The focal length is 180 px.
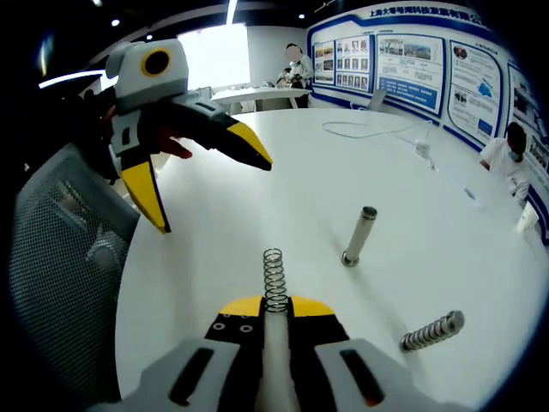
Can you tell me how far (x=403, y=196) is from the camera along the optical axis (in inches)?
8.46

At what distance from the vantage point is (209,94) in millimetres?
2587

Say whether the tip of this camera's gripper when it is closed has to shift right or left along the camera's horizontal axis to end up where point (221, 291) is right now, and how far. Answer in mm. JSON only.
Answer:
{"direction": "left", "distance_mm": 49}

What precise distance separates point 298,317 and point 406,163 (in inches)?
14.35

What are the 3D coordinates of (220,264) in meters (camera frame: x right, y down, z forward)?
(-0.051, 0.047, 0.151)

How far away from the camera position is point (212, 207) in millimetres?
211

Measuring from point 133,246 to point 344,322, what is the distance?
0.765ft

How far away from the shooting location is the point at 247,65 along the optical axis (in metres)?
3.258

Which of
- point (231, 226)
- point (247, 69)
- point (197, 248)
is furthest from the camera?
point (247, 69)

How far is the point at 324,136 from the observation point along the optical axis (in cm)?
38.7

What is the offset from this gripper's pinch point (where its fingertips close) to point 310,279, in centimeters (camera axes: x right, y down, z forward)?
(2.3, -0.7, 1.2)

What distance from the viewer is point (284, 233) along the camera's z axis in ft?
0.577

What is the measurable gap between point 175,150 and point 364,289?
246 mm

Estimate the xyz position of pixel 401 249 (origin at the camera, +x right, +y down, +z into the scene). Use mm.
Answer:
(127, 38, 150)

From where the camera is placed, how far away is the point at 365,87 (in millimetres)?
2184

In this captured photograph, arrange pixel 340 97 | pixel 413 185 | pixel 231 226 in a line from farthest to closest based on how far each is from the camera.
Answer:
1. pixel 340 97
2. pixel 413 185
3. pixel 231 226

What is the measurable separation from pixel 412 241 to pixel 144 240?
307 millimetres

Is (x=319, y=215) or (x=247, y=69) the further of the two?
(x=247, y=69)

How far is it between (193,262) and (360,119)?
69.0cm

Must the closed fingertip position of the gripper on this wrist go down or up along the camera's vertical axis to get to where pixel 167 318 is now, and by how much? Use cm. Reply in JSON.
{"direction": "down", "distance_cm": 2.6}

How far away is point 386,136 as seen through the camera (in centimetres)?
42.7

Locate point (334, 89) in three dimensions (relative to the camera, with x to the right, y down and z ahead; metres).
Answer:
(1.185, -2.568, 3.025)

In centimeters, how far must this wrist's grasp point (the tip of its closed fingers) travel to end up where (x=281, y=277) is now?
1.7

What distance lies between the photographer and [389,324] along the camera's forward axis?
0.099 metres

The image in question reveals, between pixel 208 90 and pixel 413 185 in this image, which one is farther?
pixel 208 90

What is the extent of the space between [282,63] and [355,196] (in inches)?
192.11

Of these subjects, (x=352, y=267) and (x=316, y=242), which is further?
(x=316, y=242)
